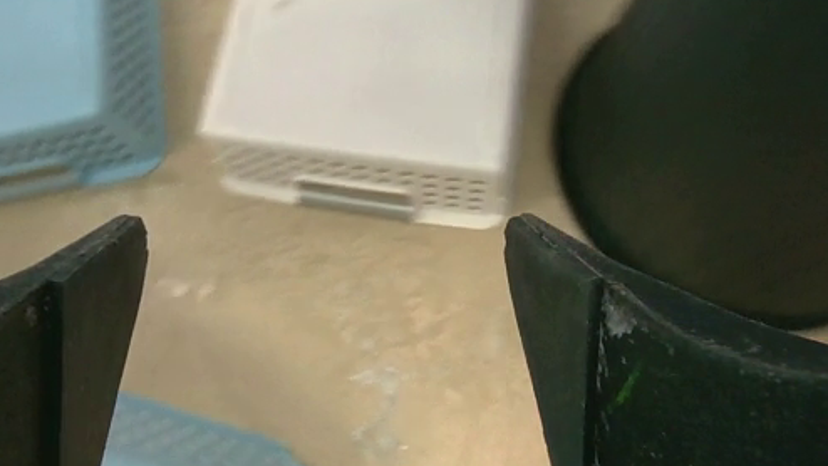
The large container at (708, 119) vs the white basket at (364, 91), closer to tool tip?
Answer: The large container.
